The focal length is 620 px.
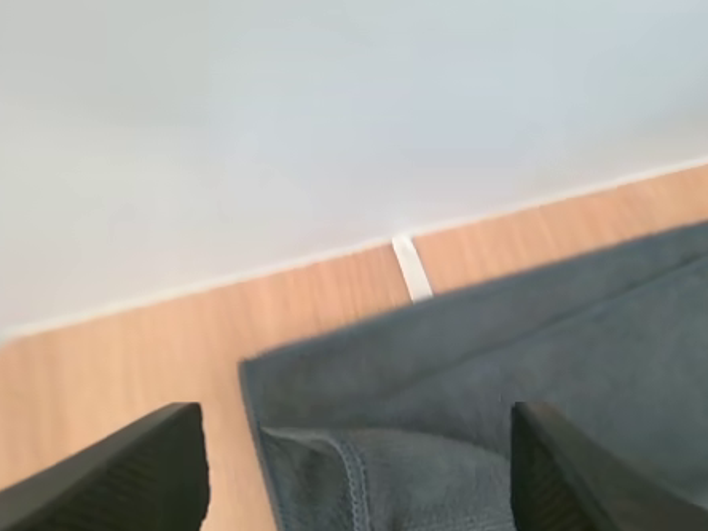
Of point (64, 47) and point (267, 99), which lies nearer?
point (64, 47)

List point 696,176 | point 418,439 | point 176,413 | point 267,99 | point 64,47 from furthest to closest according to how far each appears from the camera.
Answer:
point 696,176, point 418,439, point 267,99, point 64,47, point 176,413

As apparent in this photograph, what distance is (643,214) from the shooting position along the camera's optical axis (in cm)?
30.8

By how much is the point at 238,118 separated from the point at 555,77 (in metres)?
0.11

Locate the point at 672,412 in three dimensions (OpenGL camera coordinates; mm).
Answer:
(142, -66, -262)

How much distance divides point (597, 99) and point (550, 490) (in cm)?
19.3

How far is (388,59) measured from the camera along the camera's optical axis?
0.19 meters

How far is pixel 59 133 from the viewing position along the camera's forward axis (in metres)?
0.18

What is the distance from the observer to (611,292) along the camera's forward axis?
0.29 m

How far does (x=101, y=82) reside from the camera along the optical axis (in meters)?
0.17

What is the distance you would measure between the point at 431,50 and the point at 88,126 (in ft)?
0.33

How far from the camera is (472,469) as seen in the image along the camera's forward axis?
0.763 feet

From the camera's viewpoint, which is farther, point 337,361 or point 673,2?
point 337,361

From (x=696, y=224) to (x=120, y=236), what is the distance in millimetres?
268

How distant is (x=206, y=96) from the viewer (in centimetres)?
18.1

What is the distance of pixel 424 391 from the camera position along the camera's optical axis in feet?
0.89

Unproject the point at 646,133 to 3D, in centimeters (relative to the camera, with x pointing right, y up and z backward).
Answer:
(13.5, 6.1, -27.3)

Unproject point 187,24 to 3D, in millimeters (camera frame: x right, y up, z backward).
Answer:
(-40, 59, -157)

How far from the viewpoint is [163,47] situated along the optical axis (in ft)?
0.53

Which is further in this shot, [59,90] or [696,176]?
[696,176]

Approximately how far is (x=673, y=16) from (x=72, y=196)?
20.8 cm

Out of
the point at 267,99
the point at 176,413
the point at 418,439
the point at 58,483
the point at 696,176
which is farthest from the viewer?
the point at 696,176
